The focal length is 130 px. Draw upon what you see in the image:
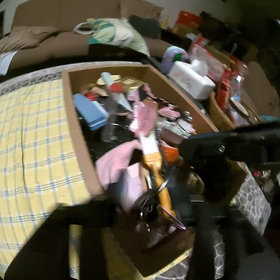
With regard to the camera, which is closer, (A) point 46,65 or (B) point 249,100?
(A) point 46,65

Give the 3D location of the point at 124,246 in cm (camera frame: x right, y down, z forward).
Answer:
(-2.5, 15.6, 15.0)

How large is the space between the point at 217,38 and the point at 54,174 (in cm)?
274.4

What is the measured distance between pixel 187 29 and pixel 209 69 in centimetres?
164.3

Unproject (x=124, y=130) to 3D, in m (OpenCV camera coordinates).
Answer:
(-0.022, -0.014, 0.188)

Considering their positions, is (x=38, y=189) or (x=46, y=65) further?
(x=46, y=65)

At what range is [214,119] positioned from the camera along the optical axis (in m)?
0.371

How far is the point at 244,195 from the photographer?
10.14 inches

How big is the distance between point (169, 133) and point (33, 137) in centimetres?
26.8

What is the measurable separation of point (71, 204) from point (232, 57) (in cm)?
78.6

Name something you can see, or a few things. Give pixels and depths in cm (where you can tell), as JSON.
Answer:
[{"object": "black clip", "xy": [147, 202]}, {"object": "open wooden box", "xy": [70, 103], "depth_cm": 17.3}, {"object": "orange-handled stick", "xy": [158, 170], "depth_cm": 16.4}, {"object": "white tissue box", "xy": [191, 79], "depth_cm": 42.1}, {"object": "sofa", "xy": [51, 43]}, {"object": "yellow checked cloth", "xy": [18, 140]}]

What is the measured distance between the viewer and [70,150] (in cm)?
22.5

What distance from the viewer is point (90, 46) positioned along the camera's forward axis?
70.6 centimetres

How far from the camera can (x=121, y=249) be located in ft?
0.482

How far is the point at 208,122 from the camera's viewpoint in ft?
0.769

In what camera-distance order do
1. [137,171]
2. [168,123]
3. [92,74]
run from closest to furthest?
[137,171], [168,123], [92,74]

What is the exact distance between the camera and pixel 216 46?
170.0 cm

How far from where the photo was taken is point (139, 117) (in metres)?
0.187
